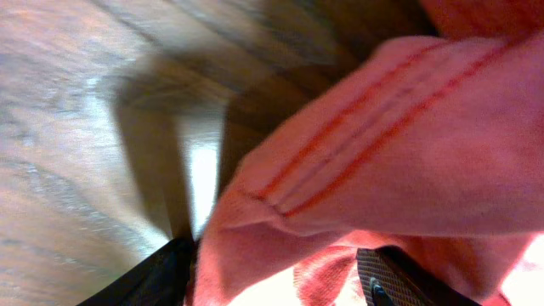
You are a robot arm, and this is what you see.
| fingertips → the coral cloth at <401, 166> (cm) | 5.5 |
